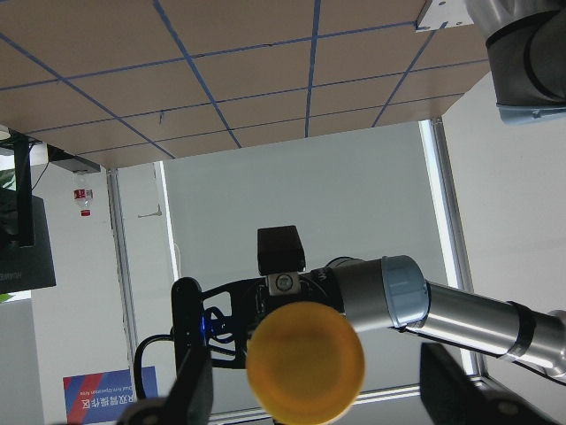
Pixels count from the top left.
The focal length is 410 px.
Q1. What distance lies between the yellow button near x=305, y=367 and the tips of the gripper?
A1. 2 cm

